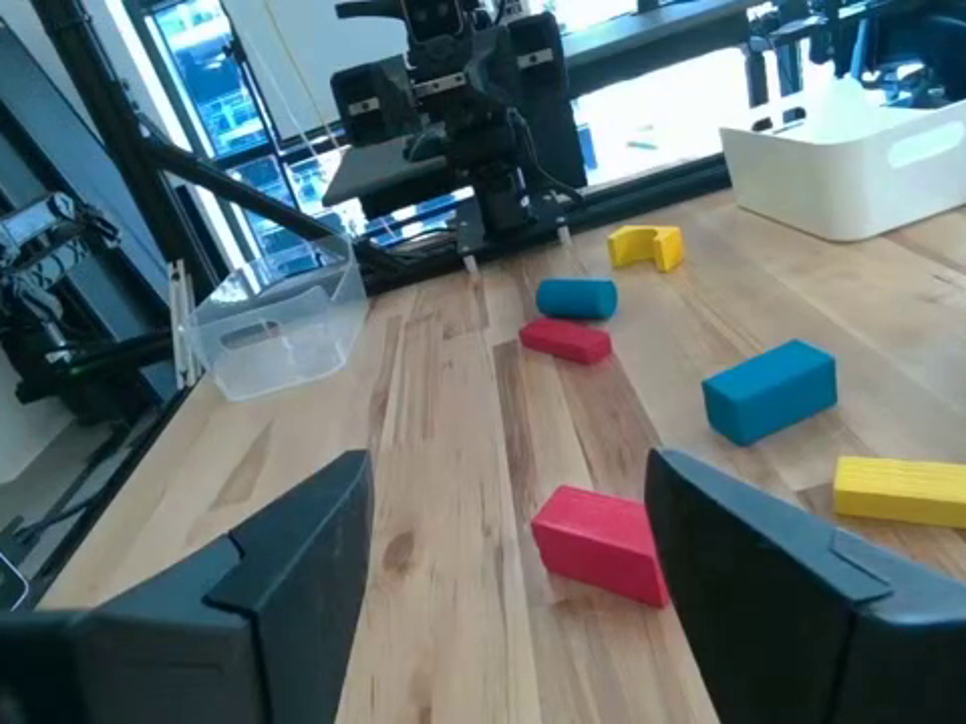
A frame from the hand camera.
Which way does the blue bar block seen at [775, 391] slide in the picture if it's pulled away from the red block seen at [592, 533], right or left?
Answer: right
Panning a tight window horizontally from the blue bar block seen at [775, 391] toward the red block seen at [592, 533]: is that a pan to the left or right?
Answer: left
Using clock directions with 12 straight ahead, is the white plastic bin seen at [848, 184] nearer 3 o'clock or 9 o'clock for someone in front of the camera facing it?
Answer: 9 o'clock
